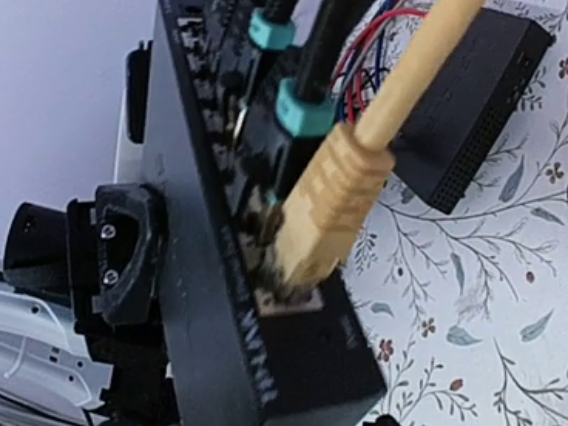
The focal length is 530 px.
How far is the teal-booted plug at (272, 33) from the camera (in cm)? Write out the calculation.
Actual size ~ 1.0 cm
Edge pixels: (250, 23), (292, 42)
Apparent size = sqrt((292 - 250)**2 + (42 - 23)**2) = 46 px
Depth = focal length * actual size / apparent size = 530 * 1.0 / 46 = 11.5 cm
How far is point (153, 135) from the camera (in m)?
0.205
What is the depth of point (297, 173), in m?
0.097
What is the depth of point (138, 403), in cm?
51.3
